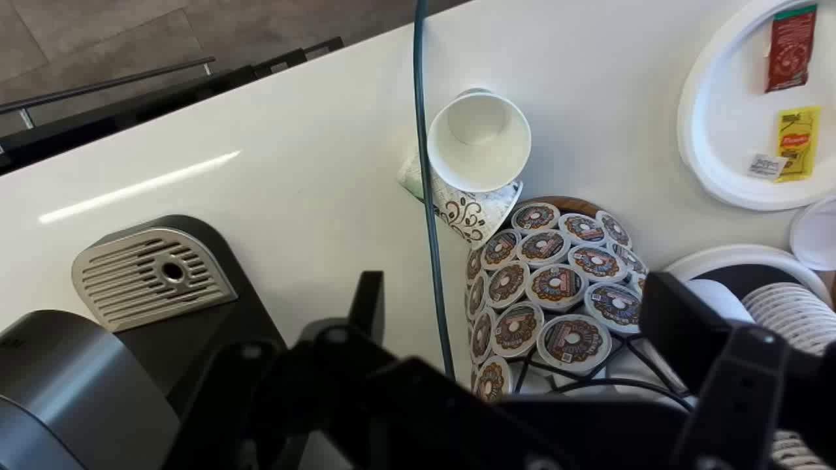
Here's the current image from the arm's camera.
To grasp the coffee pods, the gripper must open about 0.04 metres.
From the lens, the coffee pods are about 0.39 metres away.
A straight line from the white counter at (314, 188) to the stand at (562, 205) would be 0.28 metres long.
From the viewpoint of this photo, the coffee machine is 0.36 metres away.
